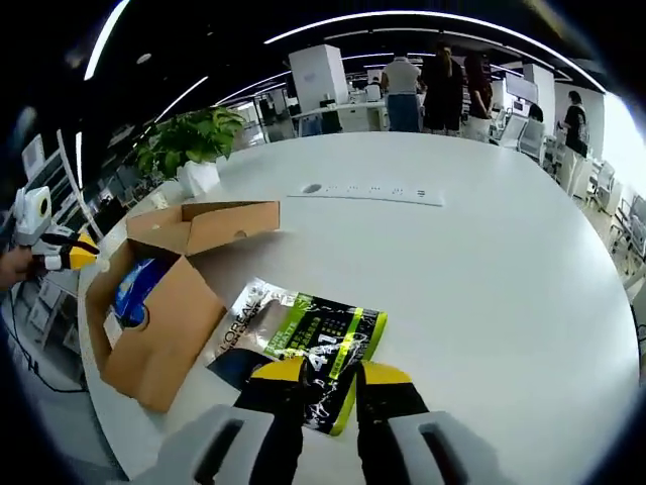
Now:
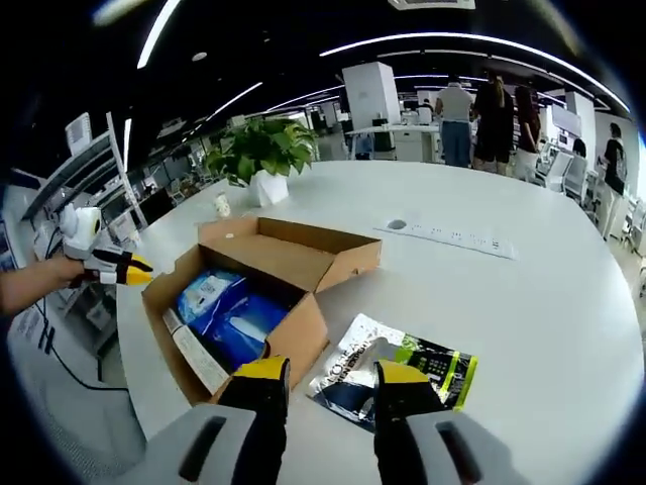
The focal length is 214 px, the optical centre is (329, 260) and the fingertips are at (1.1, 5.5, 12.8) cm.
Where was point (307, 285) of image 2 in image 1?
[181, 249]
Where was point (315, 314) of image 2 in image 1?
[194, 279]
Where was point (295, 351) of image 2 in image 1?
[183, 319]
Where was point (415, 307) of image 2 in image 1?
[314, 265]
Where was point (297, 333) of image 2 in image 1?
[181, 300]
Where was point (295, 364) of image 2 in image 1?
[186, 333]
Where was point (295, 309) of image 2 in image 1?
[168, 273]
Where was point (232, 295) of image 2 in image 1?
[145, 276]
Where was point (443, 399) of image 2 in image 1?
[340, 365]
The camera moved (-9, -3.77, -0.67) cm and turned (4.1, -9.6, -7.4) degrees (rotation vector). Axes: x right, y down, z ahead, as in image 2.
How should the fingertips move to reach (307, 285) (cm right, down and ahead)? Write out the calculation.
Match in image 1: (181, 249)
Lens distortion: too large to triangulate
Depth by eye ≈ 20.6 cm
Right of the camera = (x − centre x) × depth ÷ focal length = (307 − 329) × 20.6 ÷ 214 = -2.1 cm
Down from the camera = (y − centre y) × depth ÷ focal length = (285 − 260) × 20.6 ÷ 214 = 2.4 cm
From the fingertips = (right, down, depth) − fingertips = (-2.1, 2.4, 20.6) − (1.1, 5.5, 12.8) = (-3.2, -3.1, 7.8) cm
Is that point where the fingertips would close? no
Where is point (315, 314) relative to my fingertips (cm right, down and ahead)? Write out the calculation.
Match in image 1: (194, 279)
Lens distortion: too large to triangulate
Depth by eye ≈ 20.4 cm
Right of the camera ≈ -1.4 cm
Down from the camera ≈ 5.3 cm
From the fingertips = (right, down, depth) − fingertips = (-1.4, 5.3, 20.4) − (1.1, 5.5, 12.8) = (-2.5, -0.2, 7.6) cm
Is that point where the fingertips would close? no
